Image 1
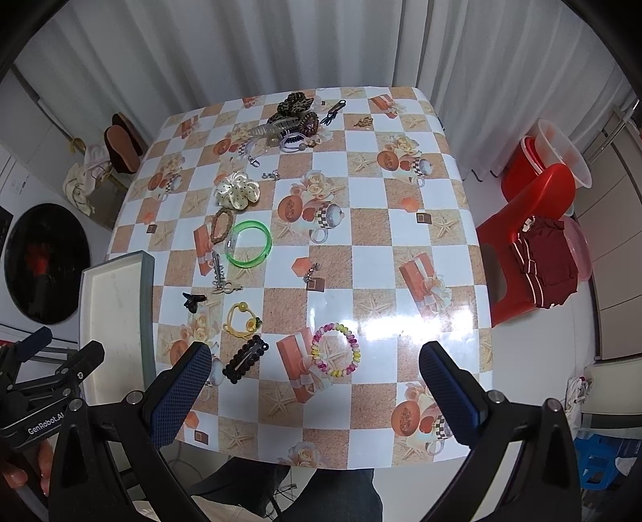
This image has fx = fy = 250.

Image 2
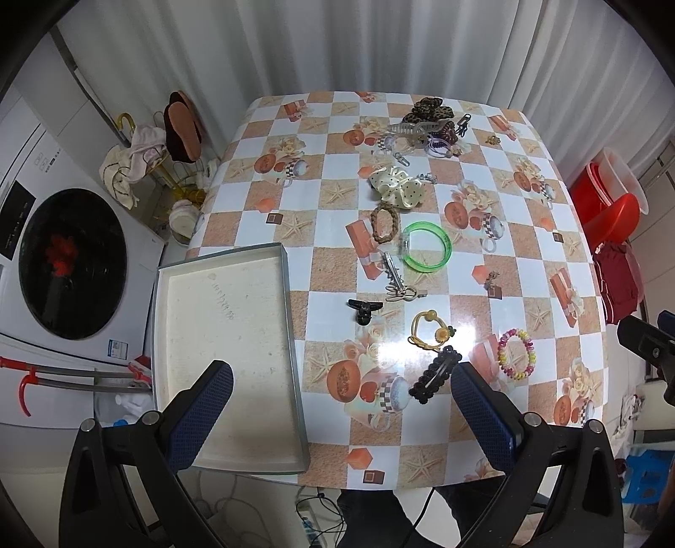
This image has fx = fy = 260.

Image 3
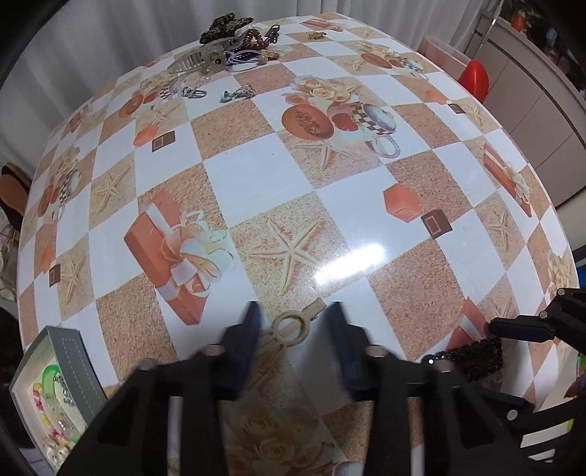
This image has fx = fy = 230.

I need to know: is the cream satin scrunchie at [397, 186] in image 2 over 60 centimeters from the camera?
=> Nope
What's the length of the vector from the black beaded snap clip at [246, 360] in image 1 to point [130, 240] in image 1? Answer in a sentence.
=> The actual distance between the black beaded snap clip at [246, 360] in image 1 and point [130, 240] in image 1 is close to 36 centimeters.
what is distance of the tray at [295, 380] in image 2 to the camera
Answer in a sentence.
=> The camera is separated from the tray at [295, 380] in image 2 by 30 centimeters.
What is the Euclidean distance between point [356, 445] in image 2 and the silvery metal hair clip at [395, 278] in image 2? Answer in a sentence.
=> Measured in 3D, the distance from point [356, 445] in image 2 to the silvery metal hair clip at [395, 278] in image 2 is 22 centimeters.
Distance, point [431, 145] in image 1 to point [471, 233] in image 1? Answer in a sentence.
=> Point [431, 145] in image 1 and point [471, 233] in image 1 are 20 centimeters apart.
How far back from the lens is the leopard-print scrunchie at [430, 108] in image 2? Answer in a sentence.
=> The range from the camera to the leopard-print scrunchie at [430, 108] in image 2 is 41 centimeters.
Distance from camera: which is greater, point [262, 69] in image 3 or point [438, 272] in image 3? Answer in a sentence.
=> Between point [262, 69] in image 3 and point [438, 272] in image 3, the more distant from the lens is point [262, 69] in image 3.
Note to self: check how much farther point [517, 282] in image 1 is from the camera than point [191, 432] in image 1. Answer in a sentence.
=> The depth offset of point [517, 282] in image 1 relative to point [191, 432] in image 1 is 31 centimeters.
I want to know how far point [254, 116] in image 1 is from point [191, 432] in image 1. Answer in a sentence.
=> Point [191, 432] in image 1 lies at a distance from point [254, 116] in image 1 of about 66 centimeters.
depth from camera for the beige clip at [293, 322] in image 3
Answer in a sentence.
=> From the lens, the beige clip at [293, 322] in image 3 is about 13 centimeters away.
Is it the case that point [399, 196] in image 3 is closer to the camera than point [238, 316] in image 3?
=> Nope
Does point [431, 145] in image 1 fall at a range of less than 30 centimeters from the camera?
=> Nope
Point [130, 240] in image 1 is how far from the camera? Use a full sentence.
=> The camera's distance to point [130, 240] in image 1 comes out to 41 centimeters.
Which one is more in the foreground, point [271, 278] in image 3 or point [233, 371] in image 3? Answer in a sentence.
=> Of point [271, 278] in image 3 and point [233, 371] in image 3, the lower depth value goes to point [233, 371] in image 3.
